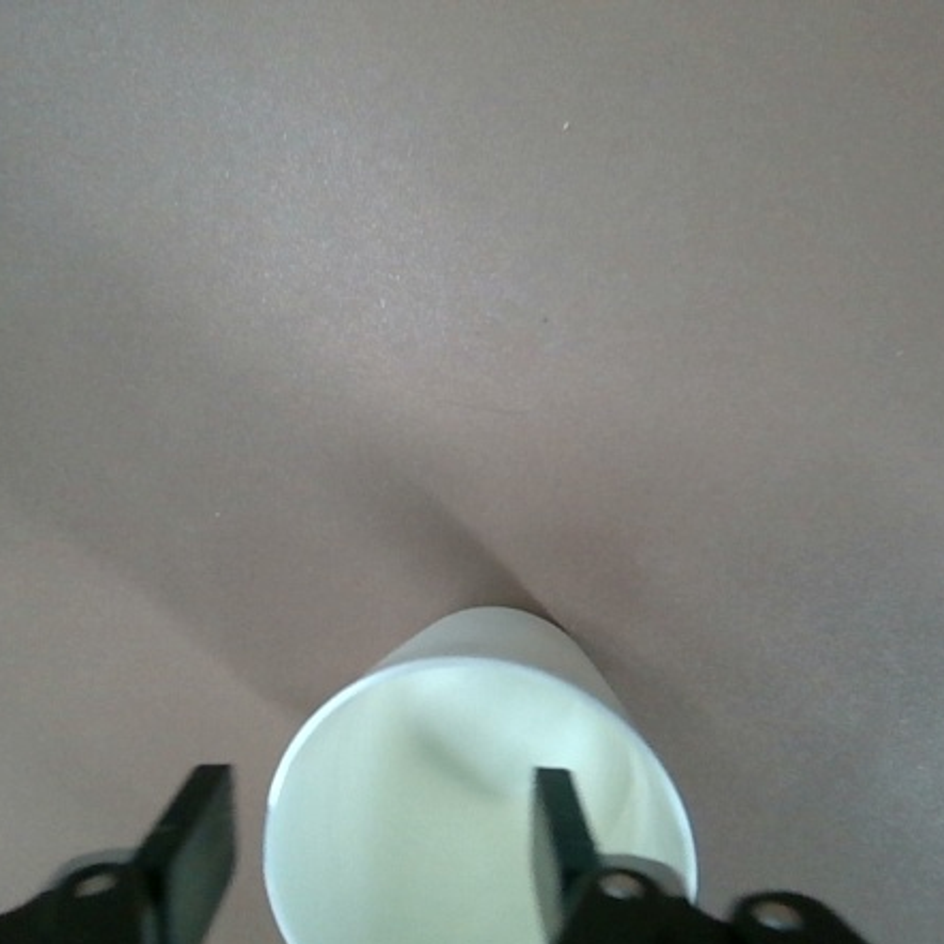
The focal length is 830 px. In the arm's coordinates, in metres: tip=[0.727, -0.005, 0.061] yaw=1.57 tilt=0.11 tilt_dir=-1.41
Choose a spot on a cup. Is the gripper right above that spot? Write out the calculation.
Cup: pixel (398, 880)
Where the gripper would land: (420, 721)
Error right in the picture ≈ 0.000 m
Error up in the picture ≈ -0.021 m
Picture right, in the arm's axes = (cos(yaw), sin(yaw)) = (cos(1.57), sin(1.57)) = (0.001, 1.000)
Picture up, in the arm's axes = (-sin(yaw), cos(yaw)) = (-1.000, 0.001)
Move = error right × picture right + error up × picture up = 0.000 × (0.001, 1.000) + (-0.021) × (-1.000, 0.001) = (0.021, 0.000) m
New position = tip + move = (0.727, -0.005) + (0.021, 0.000) = (0.748, -0.005) m
Distance to move = √(0.021² + 0.000²) = 0.021 m
Lined up (within 0.02 m)? 0.021 ≥ 0.02, so no
